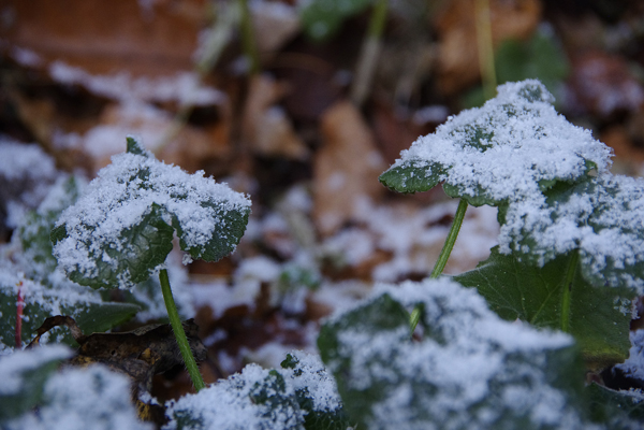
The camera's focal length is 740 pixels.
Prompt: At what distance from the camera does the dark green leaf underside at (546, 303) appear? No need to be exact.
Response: 215 millimeters.

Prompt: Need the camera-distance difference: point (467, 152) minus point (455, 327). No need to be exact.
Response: 29 millimeters.

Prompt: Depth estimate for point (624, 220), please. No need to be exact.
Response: 191 millimeters.

